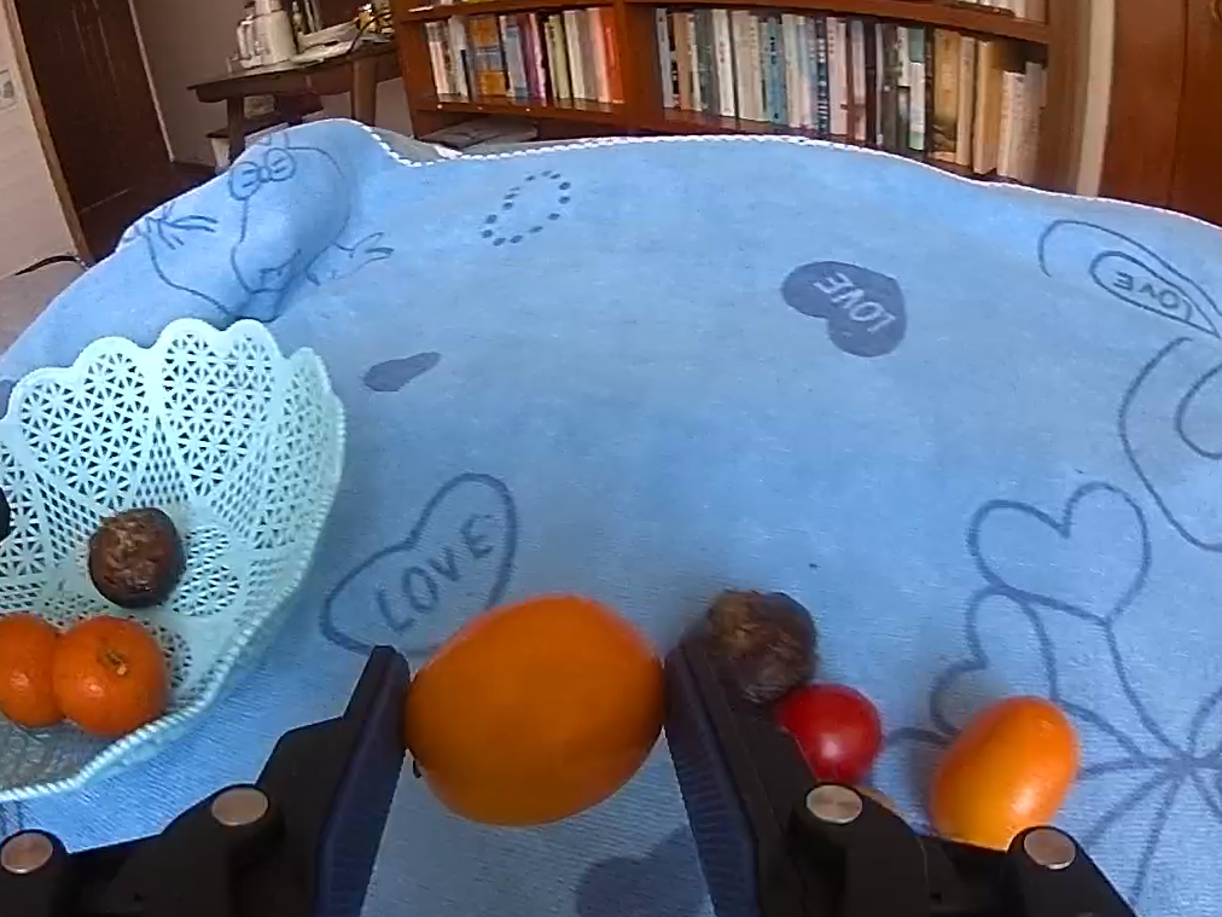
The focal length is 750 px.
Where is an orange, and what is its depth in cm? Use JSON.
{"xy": [533, 714], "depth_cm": 10.4}
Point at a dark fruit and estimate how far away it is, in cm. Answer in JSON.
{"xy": [137, 562], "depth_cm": 23.9}
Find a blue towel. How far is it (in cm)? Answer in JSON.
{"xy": [1083, 453], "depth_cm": 23.3}
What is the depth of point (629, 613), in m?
0.23
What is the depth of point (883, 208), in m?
0.39
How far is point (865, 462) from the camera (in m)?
0.25
